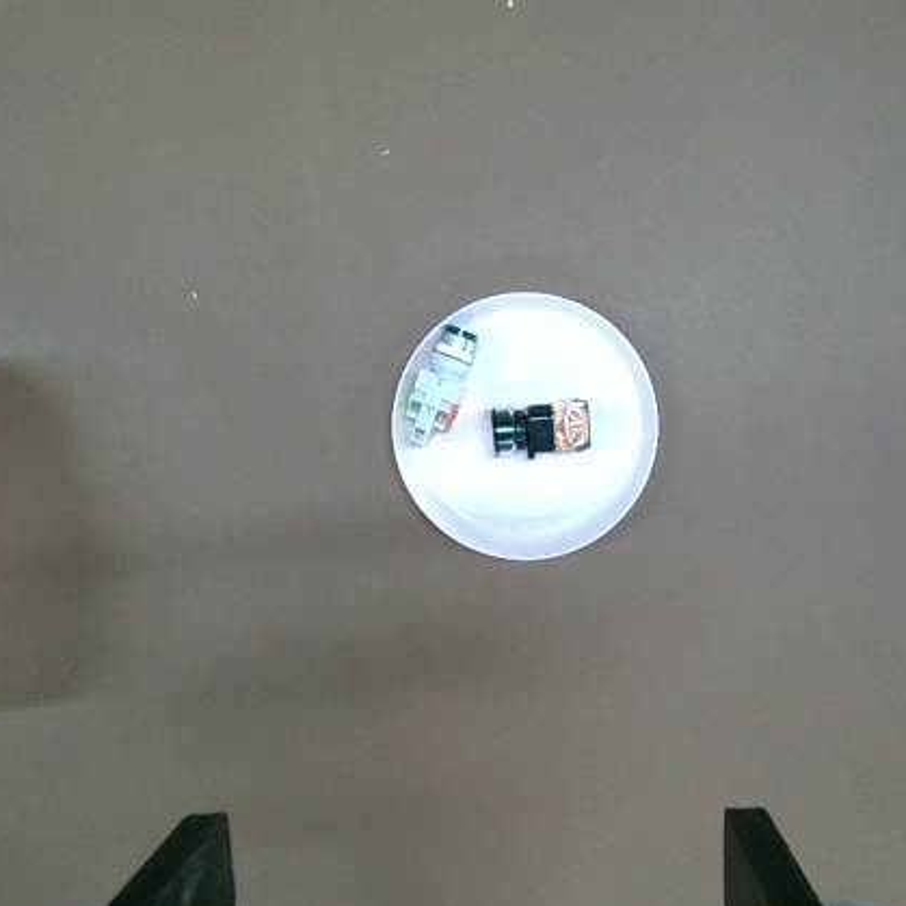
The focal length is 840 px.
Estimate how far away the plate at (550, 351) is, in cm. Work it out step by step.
Actual size ≈ 18.5 cm
Edges: (525, 292), (525, 558)
Size in pixels = 558 - 292 = 266 px
Depth = focal length · actual size / size in pixels = 840 · 18.5 / 266 = 58.4 cm
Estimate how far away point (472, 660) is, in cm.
61.8
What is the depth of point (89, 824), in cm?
63.8
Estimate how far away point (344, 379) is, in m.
0.593
